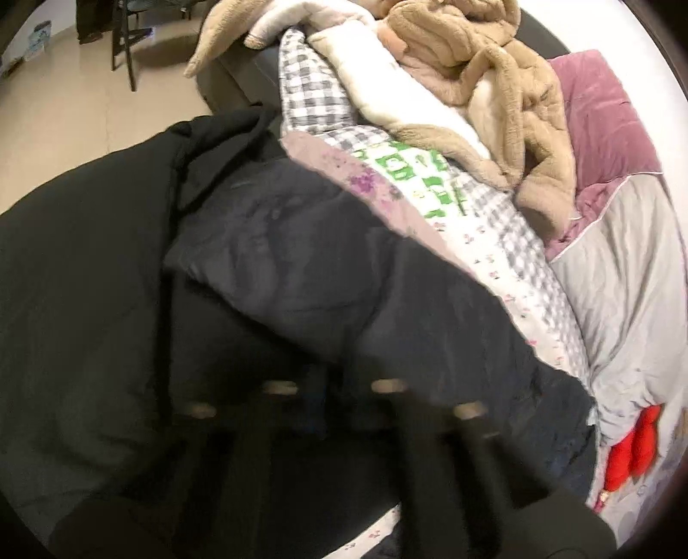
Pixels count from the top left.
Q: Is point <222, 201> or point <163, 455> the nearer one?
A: point <163, 455>
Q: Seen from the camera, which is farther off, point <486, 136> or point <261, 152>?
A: point <486, 136>
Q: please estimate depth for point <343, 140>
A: 34.0 centimetres
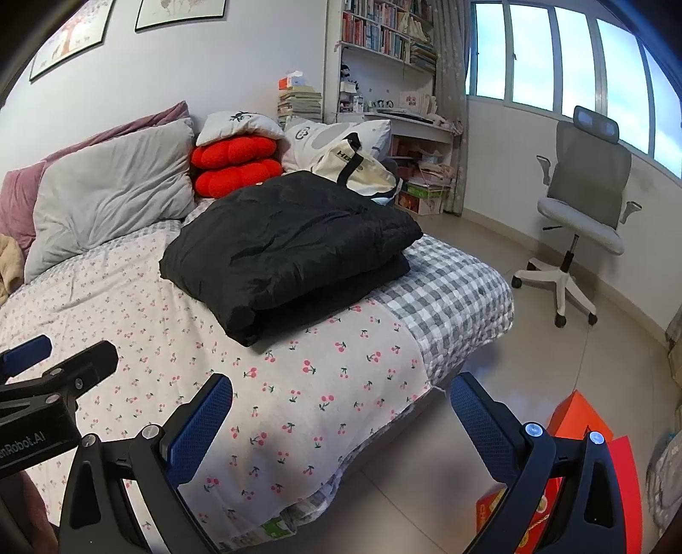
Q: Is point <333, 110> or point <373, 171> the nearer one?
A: point <373, 171>
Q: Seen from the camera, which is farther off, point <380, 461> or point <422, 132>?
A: point <422, 132>
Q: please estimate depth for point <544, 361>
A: 79.8 centimetres
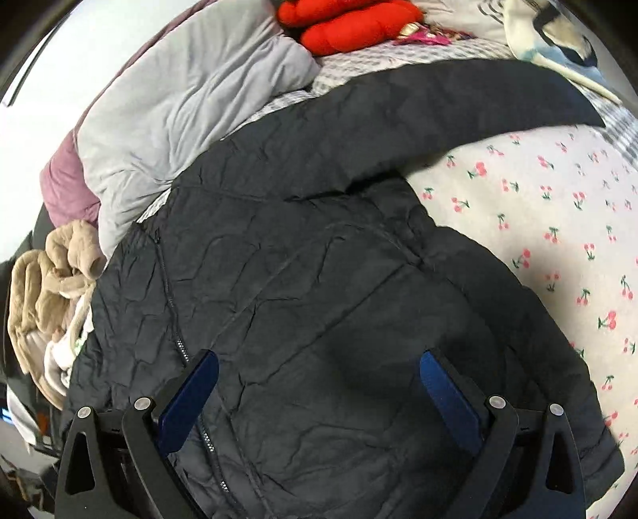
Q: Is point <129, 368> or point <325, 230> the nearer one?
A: point <325, 230>
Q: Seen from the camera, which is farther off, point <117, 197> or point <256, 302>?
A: point <117, 197>
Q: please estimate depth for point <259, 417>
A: 17.2 centimetres
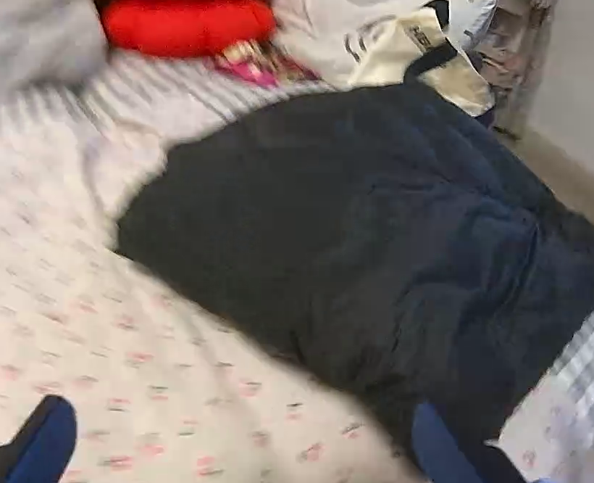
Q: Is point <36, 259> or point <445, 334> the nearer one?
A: point <445, 334>
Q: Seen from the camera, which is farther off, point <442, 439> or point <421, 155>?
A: point <421, 155>
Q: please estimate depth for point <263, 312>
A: 27.4 centimetres
